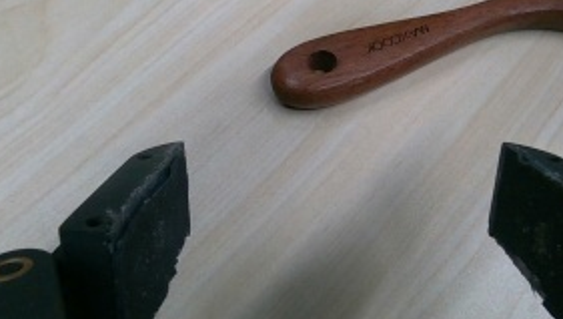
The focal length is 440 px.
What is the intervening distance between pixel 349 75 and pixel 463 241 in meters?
0.066

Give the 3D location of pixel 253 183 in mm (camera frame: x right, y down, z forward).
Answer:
(-9, 8, 143)

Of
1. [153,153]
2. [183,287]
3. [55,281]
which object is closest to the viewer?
[55,281]

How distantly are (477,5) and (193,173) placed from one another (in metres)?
0.120

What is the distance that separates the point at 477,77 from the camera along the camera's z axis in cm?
16.0

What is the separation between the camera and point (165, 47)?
0.160 metres

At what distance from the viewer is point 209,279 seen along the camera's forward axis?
13.3cm

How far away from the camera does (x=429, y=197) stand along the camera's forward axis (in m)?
0.143

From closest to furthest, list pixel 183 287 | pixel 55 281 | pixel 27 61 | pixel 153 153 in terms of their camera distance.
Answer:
pixel 55 281 < pixel 153 153 < pixel 183 287 < pixel 27 61

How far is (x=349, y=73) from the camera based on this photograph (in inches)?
5.65

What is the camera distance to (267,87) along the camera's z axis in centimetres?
15.6

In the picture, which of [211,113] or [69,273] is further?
[211,113]

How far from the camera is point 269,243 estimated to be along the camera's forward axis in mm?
137

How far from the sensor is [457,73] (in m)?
0.161

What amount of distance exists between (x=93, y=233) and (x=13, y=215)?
0.294ft

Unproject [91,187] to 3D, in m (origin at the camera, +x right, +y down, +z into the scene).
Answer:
(-0.060, 0.009, 0.141)

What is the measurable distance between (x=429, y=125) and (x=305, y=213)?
55 millimetres

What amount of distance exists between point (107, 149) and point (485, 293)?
0.129m

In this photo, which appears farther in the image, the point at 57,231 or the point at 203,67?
the point at 203,67

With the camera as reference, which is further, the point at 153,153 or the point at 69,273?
the point at 153,153

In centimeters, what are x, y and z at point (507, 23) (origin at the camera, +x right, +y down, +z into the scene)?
(8.6, -5.2, 15.8)

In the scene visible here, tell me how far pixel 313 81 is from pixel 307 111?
0.014 m

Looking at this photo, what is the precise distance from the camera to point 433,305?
5.18 inches
